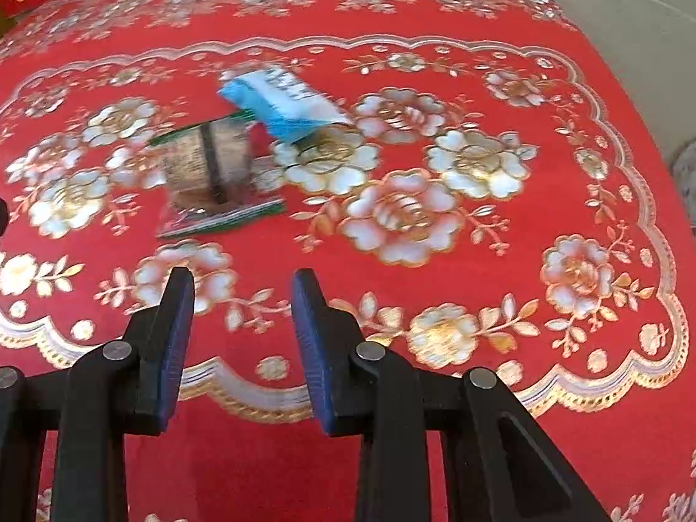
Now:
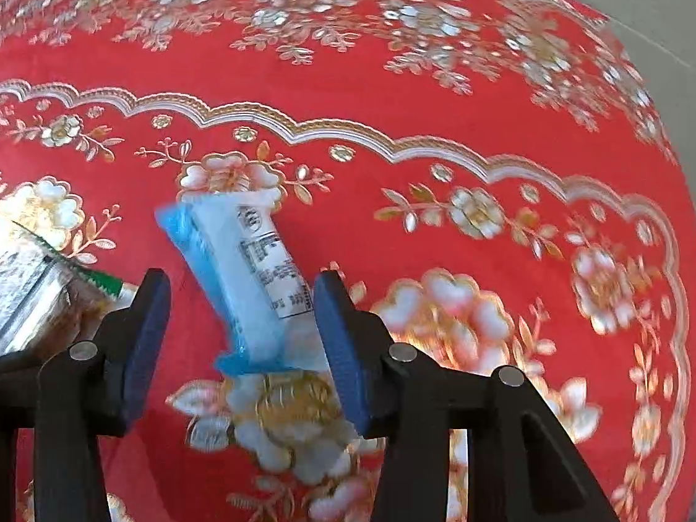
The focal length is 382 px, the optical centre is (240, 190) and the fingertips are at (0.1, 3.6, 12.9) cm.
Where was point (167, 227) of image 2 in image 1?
[223, 92]
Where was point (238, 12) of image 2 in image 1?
out of view
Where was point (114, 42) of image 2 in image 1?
[147, 28]
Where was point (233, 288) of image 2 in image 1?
[279, 102]
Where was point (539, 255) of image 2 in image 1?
[455, 75]
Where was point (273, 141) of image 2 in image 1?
[273, 52]
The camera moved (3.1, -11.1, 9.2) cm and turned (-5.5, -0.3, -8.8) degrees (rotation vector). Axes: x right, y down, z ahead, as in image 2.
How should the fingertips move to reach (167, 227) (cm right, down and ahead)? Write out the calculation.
Match in image 1: (223, 92)
Lens distortion: small
Without the rotation = (223, 92) rotated by (5.5, 0.3, 8.8) degrees = (243, 51)
Disparity in y = 51 - 227 = -176 px
Pixels from centre = 51 - 190 = -139 px
Depth = (focal length * move down - pixels from centre * move ahead) / disparity = (382 * (-11.1) - (-139) * 9.2) / (-176) = (-4240.2 - (-1278.8)) / (-176) = -2961.4 / (-176) = 16.8 cm
Right of the camera = (x - centre x) * depth / focal length = (167 - 240) * 16.8 / 382 = -3.2 cm
Down from the camera = (y - centre y) * depth / focal length = (227 - 190) * 16.8 / 382 = 1.6 cm
From the fingertips = (right, down, depth) - fingertips = (-3.2, 1.6, 16.8) - (0.1, 3.6, 12.9) = (-3.3, -2.0, 3.9) cm
Between the fingers? no
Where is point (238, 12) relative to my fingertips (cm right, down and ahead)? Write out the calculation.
Match in image 1: out of view, so can't triangulate
Depth ≈ 27.3 cm
Right of the camera ≈ -0.1 cm
Down from the camera ≈ -13.8 cm
From the fingertips = (right, down, depth) - fingertips = (-0.1, -13.8, 27.3) - (0.1, 3.6, 12.9) = (-0.2, -17.4, 14.4) cm
Between the fingers? no
